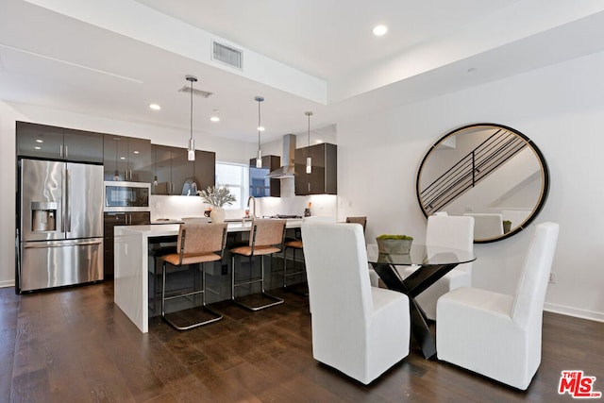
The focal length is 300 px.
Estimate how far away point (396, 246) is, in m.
2.471
